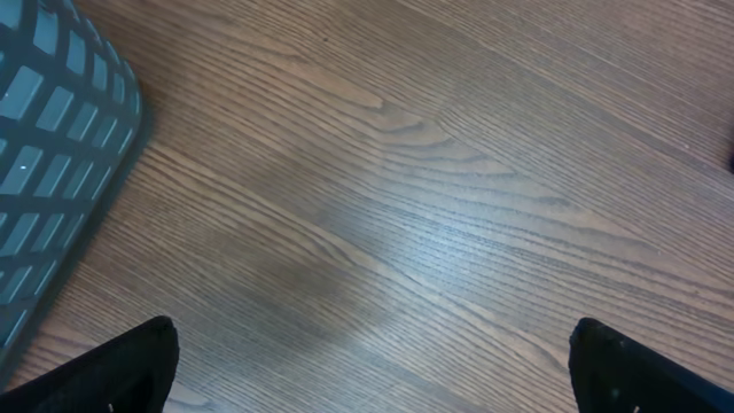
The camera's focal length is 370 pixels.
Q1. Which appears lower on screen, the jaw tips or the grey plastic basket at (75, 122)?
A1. the jaw tips

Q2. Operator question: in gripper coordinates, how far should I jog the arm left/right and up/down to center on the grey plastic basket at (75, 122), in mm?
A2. 162 millimeters left; 26 millimeters up

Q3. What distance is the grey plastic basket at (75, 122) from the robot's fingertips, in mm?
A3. roughly 210 millimeters

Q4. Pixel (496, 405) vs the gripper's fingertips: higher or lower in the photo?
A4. lower

